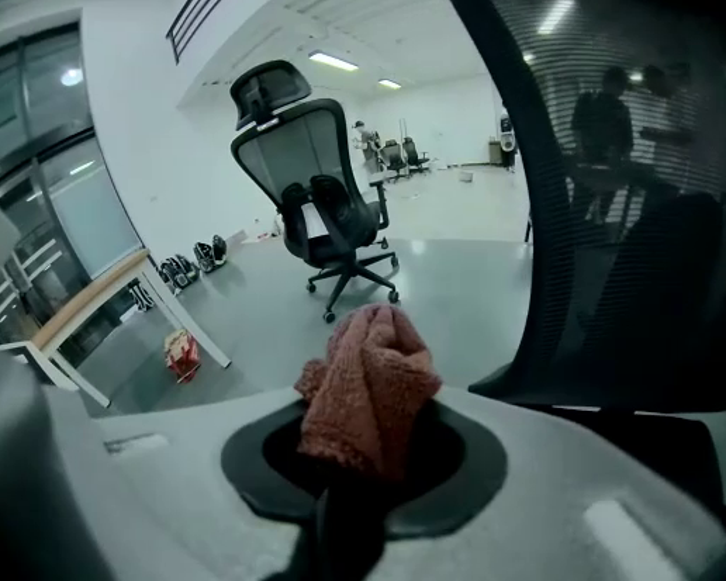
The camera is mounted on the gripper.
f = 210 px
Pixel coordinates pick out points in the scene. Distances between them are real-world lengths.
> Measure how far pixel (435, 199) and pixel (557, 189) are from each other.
3.66m.
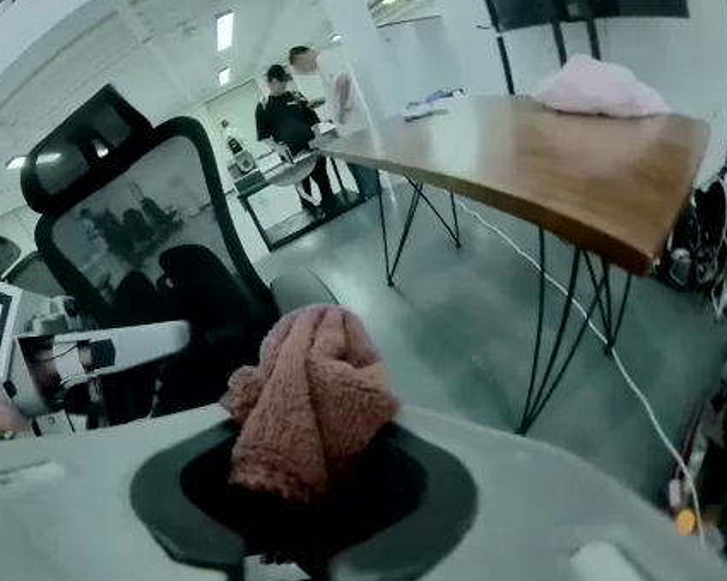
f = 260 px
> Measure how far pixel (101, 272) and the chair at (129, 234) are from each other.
0.12m.
